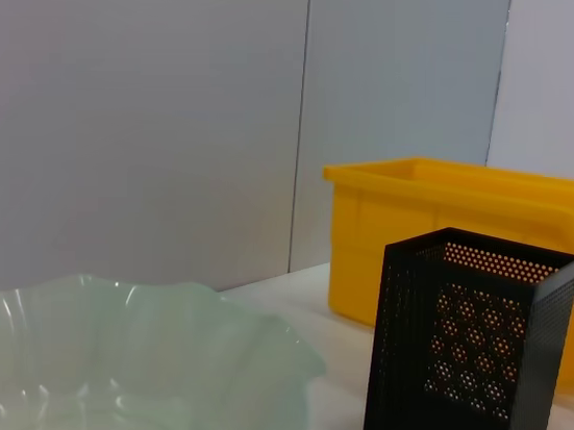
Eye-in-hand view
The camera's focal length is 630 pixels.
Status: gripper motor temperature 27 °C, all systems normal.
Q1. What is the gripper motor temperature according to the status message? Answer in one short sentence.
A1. The gripper motor temperature is 27 °C.

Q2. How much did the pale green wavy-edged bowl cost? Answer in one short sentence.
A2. The photo doesn't show what the bowl cost, so I can't tell.

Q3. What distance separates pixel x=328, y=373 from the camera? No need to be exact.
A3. 424 mm or so.

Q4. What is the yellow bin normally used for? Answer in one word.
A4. Storage

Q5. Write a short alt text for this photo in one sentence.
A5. A pale green wavy-edged bowl, a black mesh holder and a yellow bin on a white surface.

